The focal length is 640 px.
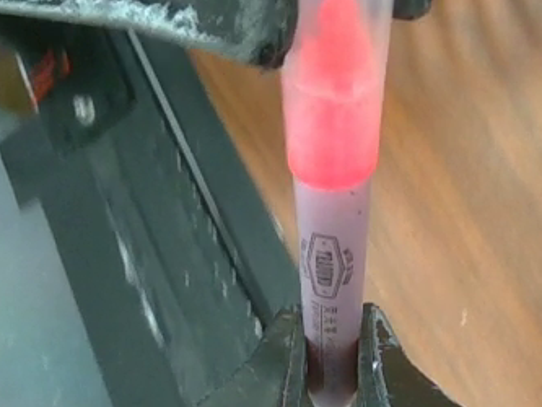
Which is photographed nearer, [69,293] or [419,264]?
[419,264]

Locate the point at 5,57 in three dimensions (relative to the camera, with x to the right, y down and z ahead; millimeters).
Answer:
(-204, -112, 525)

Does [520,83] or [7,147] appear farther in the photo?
[7,147]

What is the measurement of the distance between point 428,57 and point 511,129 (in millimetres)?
69

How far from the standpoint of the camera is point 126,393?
0.407 m

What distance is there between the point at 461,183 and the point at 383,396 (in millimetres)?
284

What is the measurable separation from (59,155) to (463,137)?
0.938 feet

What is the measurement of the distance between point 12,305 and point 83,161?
112 millimetres

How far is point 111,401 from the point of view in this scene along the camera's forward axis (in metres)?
0.410

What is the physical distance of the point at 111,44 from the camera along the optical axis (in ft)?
1.585

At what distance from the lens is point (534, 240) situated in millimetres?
329

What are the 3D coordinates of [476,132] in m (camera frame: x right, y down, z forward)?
(0.117, -0.040, 0.358)

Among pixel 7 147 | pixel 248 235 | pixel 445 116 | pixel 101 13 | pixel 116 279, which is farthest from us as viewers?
pixel 7 147

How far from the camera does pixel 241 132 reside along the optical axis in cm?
42.6

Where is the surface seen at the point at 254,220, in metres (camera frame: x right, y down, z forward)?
(-0.010, 0.011, 0.406)

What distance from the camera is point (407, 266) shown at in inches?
14.01

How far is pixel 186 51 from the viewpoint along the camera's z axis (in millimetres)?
463

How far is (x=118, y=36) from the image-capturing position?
48.7cm

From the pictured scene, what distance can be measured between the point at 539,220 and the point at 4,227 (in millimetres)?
370

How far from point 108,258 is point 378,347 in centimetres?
35.2

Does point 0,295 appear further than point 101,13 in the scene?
Yes

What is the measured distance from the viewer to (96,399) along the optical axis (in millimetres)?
415

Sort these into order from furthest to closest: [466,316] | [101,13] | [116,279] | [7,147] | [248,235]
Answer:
[7,147] > [116,279] > [248,235] > [466,316] > [101,13]
